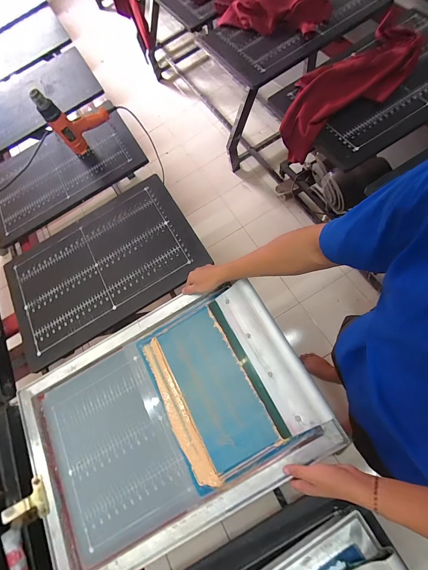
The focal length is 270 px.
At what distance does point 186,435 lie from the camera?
0.624m

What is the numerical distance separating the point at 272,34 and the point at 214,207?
3.215 ft

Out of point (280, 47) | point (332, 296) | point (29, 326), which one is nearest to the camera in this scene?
point (29, 326)

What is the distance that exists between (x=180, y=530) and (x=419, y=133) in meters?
1.180

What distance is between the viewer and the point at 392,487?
16.58 inches

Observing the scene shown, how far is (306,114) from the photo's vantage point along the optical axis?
82.4 cm

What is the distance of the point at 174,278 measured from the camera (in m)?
0.766

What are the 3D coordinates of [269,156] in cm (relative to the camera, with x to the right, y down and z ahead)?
(39.8, -92.4, 190.6)

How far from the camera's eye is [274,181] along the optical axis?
179.5 cm

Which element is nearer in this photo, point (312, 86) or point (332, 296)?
point (312, 86)

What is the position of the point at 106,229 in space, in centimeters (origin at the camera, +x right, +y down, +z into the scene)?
(-35.8, -18.3, 88.3)

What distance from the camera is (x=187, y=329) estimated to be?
2.307 feet

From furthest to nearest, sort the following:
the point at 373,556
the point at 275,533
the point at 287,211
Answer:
1. the point at 287,211
2. the point at 275,533
3. the point at 373,556

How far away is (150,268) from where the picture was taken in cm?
79.2

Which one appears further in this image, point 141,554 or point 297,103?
point 297,103

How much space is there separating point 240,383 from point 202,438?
5.91 inches

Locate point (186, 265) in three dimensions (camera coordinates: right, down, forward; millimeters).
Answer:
(-80, -56, 770)

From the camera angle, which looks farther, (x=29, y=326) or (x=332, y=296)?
(x=332, y=296)

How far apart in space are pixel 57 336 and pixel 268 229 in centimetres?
140.0

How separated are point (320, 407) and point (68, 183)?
108.3 centimetres

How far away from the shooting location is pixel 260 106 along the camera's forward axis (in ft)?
6.439

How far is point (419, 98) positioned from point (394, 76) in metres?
0.107

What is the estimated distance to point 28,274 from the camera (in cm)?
87.0
